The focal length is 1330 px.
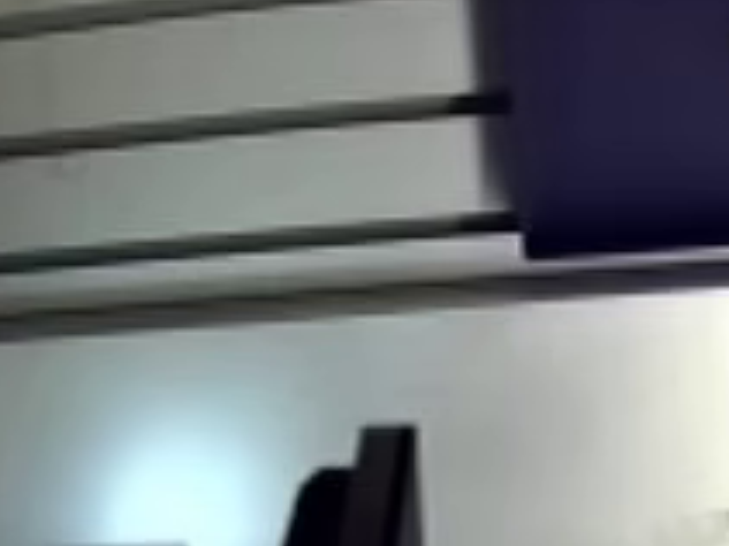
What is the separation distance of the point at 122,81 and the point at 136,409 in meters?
0.140

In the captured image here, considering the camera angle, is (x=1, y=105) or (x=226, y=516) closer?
(x=1, y=105)

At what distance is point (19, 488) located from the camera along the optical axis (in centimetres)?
58.0

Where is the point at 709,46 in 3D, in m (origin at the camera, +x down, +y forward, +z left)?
(-0.088, 0.495, -0.132)

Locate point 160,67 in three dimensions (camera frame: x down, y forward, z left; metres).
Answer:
(-0.081, 0.519, 0.081)

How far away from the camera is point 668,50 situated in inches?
19.56

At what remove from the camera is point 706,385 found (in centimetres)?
54.4

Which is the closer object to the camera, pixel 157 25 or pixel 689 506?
pixel 157 25

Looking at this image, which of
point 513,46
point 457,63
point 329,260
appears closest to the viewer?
point 513,46

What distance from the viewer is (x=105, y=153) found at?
20.97 inches

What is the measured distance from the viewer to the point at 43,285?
55.7 cm

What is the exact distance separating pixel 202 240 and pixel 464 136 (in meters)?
0.117

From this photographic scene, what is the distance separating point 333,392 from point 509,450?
79 mm

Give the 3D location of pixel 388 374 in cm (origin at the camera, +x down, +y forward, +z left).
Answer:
(4.2, 54.9, -1.0)

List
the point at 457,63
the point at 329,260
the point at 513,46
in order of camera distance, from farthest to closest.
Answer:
the point at 329,260 > the point at 457,63 > the point at 513,46

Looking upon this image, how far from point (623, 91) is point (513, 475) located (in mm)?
172

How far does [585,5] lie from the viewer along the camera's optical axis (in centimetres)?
49.3

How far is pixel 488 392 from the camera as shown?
0.550 meters

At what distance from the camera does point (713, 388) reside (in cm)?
54.5

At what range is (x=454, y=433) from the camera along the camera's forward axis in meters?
0.559

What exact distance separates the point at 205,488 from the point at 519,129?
21.3cm

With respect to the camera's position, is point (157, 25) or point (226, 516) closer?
point (157, 25)
